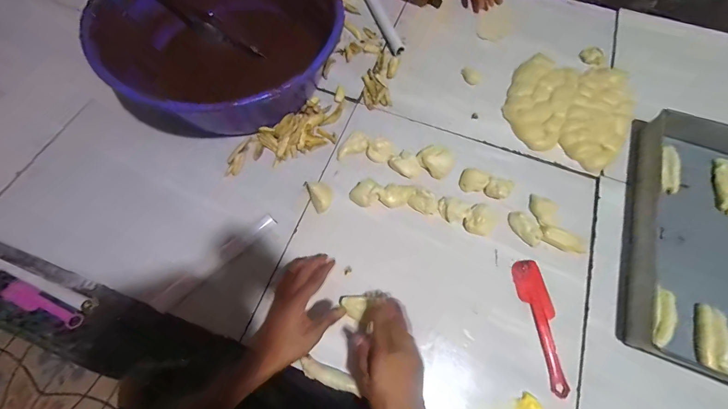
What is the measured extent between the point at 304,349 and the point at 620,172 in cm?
66.3

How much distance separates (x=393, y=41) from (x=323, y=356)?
643mm

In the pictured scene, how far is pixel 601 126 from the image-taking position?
0.611m

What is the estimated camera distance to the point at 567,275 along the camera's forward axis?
1.711 feet

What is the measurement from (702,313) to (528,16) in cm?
70.2

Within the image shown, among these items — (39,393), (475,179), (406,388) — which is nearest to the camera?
(406,388)

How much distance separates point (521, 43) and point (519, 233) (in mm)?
532

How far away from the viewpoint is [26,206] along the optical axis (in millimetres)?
597

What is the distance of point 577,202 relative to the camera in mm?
562

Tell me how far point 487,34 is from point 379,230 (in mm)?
608

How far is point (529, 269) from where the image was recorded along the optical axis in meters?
0.522

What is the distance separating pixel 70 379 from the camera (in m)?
1.241

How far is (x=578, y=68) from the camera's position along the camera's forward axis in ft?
2.267

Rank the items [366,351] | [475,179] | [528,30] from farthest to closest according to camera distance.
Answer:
1. [528,30]
2. [475,179]
3. [366,351]

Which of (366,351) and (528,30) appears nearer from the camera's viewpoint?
(366,351)

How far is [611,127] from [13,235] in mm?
1190

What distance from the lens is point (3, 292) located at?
25.38 inches

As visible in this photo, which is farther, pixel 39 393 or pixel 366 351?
pixel 39 393

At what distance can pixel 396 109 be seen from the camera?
87.8 centimetres

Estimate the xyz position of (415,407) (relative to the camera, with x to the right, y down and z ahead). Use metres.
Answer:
(0.059, 0.234, 0.358)

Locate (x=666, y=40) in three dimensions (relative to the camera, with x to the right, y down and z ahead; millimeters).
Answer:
(670, -365, 688)

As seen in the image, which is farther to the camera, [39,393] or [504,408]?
[39,393]

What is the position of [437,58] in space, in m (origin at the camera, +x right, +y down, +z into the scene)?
(0.195, -0.386, 0.821)
